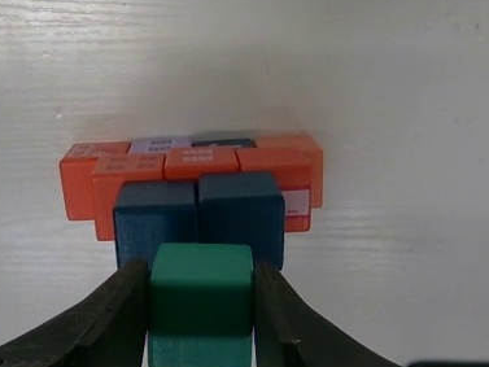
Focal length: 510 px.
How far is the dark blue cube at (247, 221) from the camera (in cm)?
17.8
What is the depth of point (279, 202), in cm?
17.8
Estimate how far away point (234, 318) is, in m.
0.14
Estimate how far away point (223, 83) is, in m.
0.25
